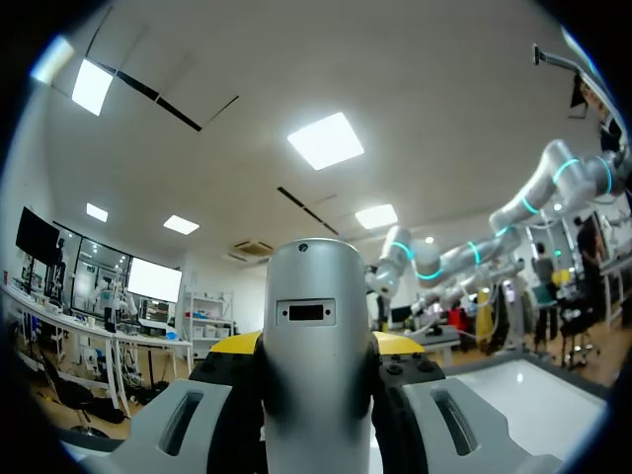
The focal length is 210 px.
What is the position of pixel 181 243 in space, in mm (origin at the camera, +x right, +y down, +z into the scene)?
(-3059, -23, 3852)

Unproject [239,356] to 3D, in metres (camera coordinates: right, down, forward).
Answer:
(-0.035, 0.048, 0.075)

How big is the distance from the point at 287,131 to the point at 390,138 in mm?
1065

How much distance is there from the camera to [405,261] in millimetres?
647

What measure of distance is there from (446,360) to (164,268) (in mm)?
2701

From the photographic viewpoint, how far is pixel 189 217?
3000 millimetres

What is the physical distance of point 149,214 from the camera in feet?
8.85

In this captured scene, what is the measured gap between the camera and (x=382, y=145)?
2.03 meters

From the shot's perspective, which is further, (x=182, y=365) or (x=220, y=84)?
(x=182, y=365)

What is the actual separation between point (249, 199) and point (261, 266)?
9.537 ft

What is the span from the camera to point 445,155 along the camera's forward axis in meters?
2.07

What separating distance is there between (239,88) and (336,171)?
4.874ft

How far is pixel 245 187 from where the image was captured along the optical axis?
253.1 cm

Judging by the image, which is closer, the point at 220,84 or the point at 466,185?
the point at 220,84

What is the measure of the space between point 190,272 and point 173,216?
1842 mm

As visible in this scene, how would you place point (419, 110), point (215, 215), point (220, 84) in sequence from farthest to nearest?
point (215, 215) → point (419, 110) → point (220, 84)

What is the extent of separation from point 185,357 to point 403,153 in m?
5.45

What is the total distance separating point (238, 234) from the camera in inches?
147.98

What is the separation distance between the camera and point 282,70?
118.9cm

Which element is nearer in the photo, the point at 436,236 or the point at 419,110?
the point at 419,110

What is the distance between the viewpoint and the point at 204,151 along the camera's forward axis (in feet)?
6.07

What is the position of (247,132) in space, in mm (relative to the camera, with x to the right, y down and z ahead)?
(-720, -1094, 1751)

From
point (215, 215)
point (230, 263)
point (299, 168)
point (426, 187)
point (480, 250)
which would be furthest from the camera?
point (230, 263)
